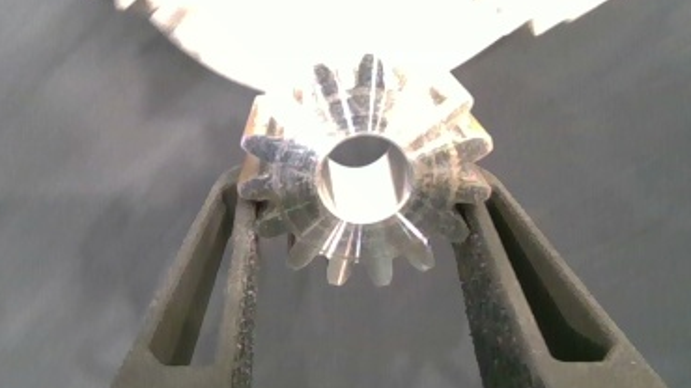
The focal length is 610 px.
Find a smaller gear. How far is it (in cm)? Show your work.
Position in the image: (365, 207)
Edge pixels: (243, 169), (480, 169)
Size in pixels = 480 − 243 = 237 px
Physical size ≈ 4.1 cm
Distance from the camera = focal length × physical size ÷ size in pixels = 610 × 4.1 ÷ 237 = 10.6 cm
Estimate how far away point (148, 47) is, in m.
0.18
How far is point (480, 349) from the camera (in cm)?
9.9
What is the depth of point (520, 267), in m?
0.10
